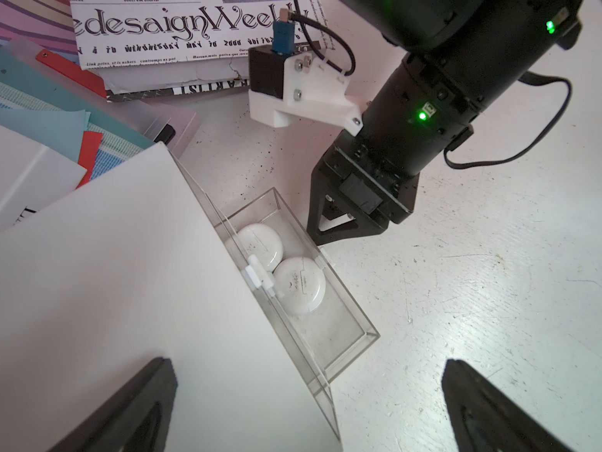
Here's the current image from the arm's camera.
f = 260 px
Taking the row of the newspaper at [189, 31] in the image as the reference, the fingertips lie below it.
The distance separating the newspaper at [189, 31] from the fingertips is 324 millimetres.
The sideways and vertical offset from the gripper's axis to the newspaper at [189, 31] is 135 millimetres left and 136 millimetres up.
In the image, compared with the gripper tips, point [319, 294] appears higher.
